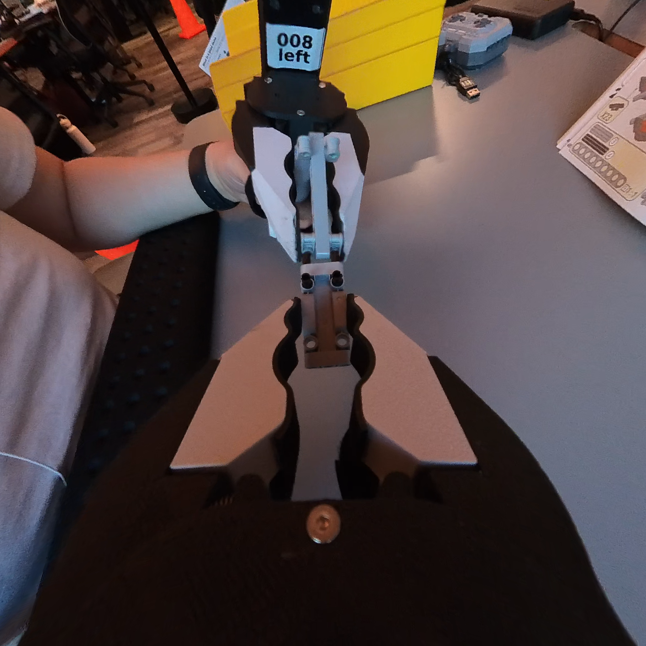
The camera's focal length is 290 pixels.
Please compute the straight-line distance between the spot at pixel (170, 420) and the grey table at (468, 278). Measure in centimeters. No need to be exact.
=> 23 centimeters
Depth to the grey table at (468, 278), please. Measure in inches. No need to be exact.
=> 9 inches
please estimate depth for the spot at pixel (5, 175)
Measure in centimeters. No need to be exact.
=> 27 centimeters
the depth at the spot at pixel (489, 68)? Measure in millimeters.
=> 373 millimeters
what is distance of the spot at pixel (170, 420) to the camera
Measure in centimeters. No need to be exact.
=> 7 centimeters
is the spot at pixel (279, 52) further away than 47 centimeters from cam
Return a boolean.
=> False
